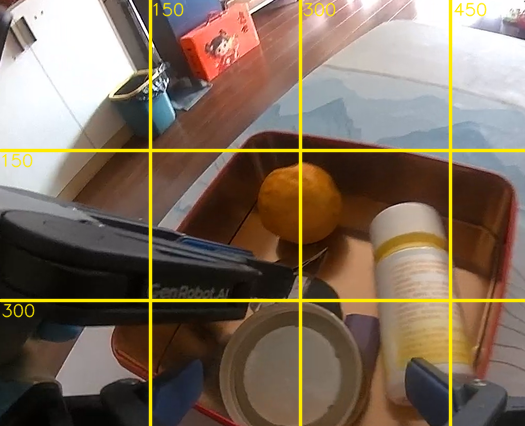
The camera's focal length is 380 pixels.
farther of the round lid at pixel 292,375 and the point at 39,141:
The point at 39,141
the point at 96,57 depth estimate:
164.3 centimetres
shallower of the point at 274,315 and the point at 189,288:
The point at 189,288
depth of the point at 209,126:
181.3 centimetres
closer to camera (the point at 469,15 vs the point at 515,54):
The point at 515,54
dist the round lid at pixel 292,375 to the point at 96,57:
189.0 centimetres
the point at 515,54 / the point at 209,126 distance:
155.0 centimetres
